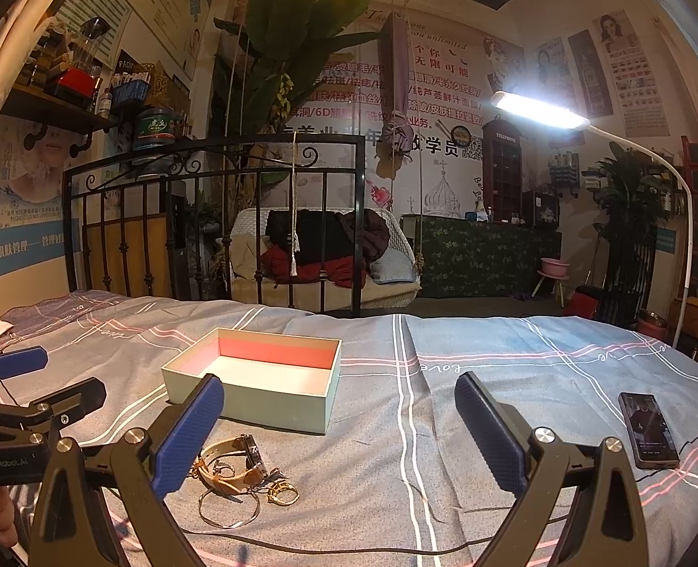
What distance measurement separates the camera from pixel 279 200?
2.534 m

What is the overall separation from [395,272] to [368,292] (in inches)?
8.29

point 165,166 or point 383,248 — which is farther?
point 383,248

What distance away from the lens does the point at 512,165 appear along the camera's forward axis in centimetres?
271.9

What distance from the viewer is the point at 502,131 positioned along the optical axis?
263.7 centimetres

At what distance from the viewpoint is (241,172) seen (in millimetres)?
882

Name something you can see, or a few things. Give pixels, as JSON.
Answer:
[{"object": "dark smartphone", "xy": [648, 431]}, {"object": "thin silver wire bangle", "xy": [229, 506]}, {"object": "small gold ring", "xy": [283, 493]}]

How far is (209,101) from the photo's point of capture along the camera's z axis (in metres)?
1.982

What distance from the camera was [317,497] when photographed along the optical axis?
179 mm

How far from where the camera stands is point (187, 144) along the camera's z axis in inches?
31.54

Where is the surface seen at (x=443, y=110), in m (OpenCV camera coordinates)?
(1.038, -1.865, 2.606)

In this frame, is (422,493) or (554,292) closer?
(422,493)

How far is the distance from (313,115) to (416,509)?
291.3 centimetres

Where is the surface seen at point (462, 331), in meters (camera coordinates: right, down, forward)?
(0.223, 0.092, 0.534)

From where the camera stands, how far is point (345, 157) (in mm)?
2591

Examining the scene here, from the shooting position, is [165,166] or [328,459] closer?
[328,459]

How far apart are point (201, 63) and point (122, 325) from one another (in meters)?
2.712

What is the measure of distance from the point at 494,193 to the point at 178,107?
3.103 metres
